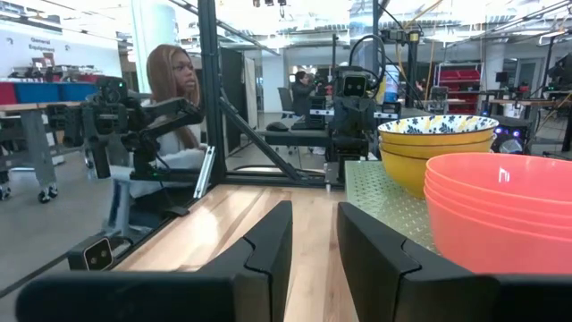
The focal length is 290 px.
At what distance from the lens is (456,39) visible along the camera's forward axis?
188.11 inches

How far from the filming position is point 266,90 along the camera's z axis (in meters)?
5.214

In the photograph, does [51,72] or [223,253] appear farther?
[51,72]

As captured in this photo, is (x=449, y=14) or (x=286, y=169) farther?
(x=449, y=14)

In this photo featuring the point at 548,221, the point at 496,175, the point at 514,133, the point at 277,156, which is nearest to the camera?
the point at 548,221

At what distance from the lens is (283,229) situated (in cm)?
8.0

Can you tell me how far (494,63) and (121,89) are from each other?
19.592 feet

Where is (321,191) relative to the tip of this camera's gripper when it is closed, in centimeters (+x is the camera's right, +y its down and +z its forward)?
(7.6, 5.5, 62.6)

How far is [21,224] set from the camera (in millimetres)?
2505

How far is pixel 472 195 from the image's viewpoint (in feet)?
0.544

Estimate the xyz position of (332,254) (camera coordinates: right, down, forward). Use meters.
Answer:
(0.072, 0.146, 0.460)

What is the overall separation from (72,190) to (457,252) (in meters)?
4.159

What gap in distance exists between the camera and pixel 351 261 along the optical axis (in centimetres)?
8.7

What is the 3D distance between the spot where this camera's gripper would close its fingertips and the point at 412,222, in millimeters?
196

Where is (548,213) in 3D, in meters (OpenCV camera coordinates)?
(0.130, 0.025, 0.142)

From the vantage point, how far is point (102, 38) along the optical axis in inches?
193.08

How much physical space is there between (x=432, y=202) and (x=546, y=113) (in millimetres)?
5805

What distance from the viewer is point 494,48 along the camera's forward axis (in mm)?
4833

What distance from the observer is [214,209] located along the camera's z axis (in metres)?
0.643

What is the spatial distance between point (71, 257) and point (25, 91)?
318.9cm

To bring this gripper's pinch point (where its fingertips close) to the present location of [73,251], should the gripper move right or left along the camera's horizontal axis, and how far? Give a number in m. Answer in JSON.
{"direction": "left", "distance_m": 0.295}

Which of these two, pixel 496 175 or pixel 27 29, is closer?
pixel 496 175

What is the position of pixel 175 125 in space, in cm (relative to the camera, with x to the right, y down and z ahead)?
(-29.7, -9.9, 76.7)

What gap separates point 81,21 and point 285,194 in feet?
18.544

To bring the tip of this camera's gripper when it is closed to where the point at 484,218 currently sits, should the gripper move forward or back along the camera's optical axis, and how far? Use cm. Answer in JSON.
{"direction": "forward", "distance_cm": 5.3}

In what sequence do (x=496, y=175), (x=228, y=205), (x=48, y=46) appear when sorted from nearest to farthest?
(x=496, y=175) → (x=228, y=205) → (x=48, y=46)

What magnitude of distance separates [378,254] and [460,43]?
5995 mm
